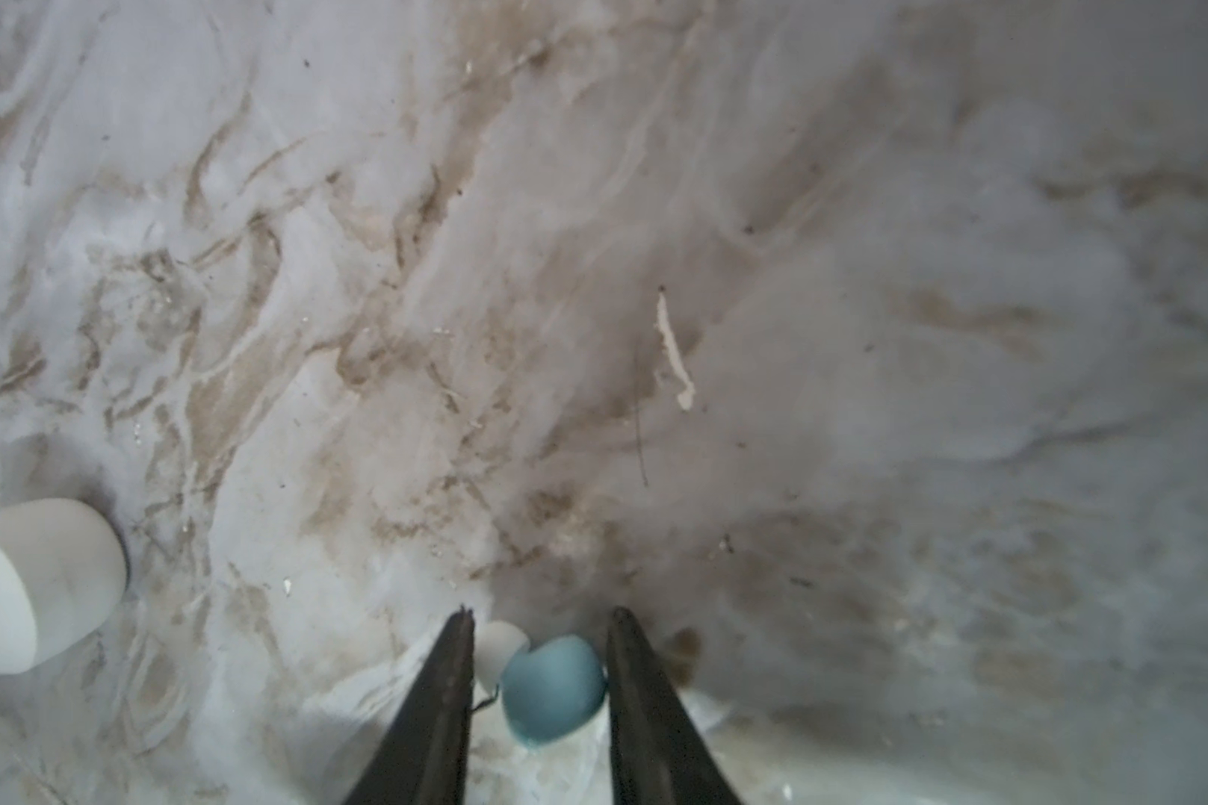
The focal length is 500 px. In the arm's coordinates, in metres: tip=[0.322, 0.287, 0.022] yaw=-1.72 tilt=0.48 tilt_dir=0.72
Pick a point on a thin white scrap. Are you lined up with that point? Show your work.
Thin white scrap: pixel (663, 314)
Spot straight below the gripper: (543, 639)
Offset right in the image ≈ 0.019 m
Offset up in the image ≈ 0.057 m
Image right, in the arm's axes = (cos(yaw), sin(yaw)) = (cos(-1.72), sin(-1.72)) = (-0.149, -0.989)
Image up, in the arm's axes = (-sin(yaw), cos(yaw)) = (0.989, -0.149)
Move = offset right × image right + offset up × image up = 0.019 × (-0.149, -0.989) + 0.057 × (0.989, -0.149) = (0.054, -0.027) m
Target = tip + move = (0.322, 0.287) + (0.054, -0.027) = (0.376, 0.260) m
Distance to move = √(0.054² + (-0.027)²) = 0.060 m
Lined up (within 0.02 m)? 0.060 ≥ 0.02, so no
